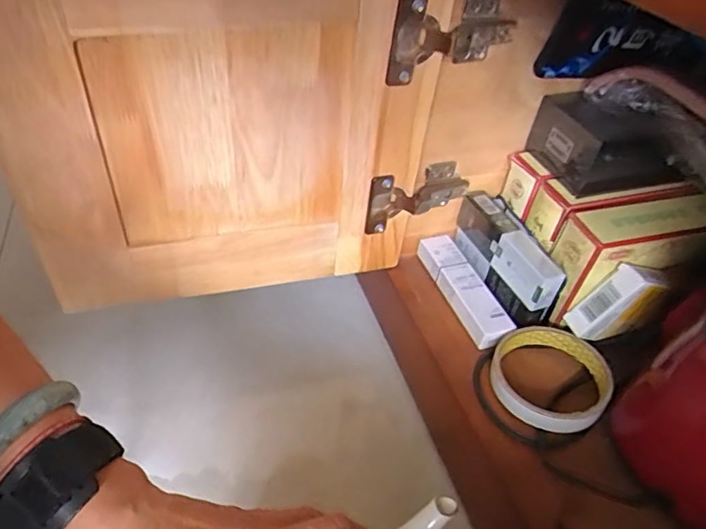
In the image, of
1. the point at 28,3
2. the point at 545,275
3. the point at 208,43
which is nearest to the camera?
the point at 28,3

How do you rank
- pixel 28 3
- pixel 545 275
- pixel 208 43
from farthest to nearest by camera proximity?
pixel 545 275, pixel 208 43, pixel 28 3

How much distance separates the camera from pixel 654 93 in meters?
0.411

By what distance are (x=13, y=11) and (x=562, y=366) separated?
45.5 centimetres

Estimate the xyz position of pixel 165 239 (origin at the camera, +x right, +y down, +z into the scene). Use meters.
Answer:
(-0.151, -0.020, 0.420)

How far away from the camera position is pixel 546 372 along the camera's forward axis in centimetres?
45.6

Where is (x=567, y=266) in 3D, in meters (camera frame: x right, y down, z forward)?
(0.167, 0.001, 0.435)

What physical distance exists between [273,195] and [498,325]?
215 millimetres

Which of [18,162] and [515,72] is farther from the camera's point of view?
[515,72]

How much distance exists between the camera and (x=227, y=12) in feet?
1.050

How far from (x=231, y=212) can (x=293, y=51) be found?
5.38 inches

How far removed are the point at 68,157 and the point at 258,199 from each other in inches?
5.56

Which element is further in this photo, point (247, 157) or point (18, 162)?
point (247, 157)

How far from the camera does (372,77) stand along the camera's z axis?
379mm

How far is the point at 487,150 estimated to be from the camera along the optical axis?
0.464 meters

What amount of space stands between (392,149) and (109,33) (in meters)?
0.215

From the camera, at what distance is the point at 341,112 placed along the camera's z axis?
1.284ft

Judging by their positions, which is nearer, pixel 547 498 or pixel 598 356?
pixel 547 498

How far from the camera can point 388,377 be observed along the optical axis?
542mm

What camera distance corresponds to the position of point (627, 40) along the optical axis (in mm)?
416

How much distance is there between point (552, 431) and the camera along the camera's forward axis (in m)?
0.403

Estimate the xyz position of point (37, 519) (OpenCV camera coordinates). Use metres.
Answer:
(-0.138, 0.112, 0.224)

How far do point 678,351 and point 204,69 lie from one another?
0.364 m
